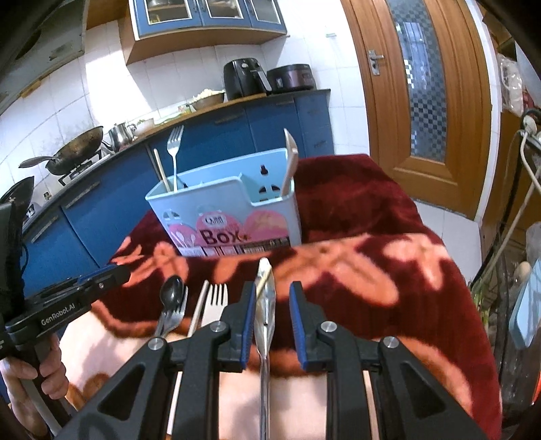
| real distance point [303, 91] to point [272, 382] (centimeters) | 131.0 |
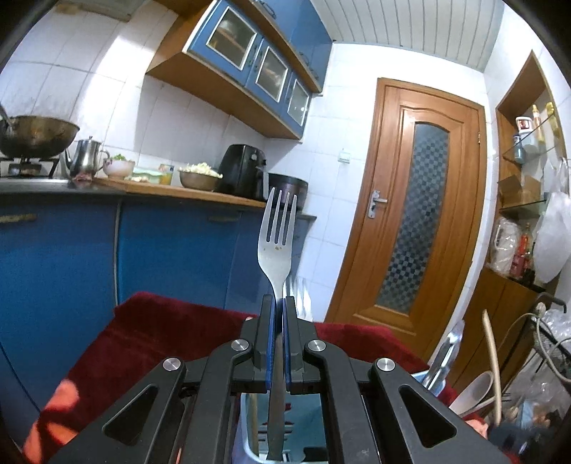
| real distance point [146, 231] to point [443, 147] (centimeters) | 163.3 |
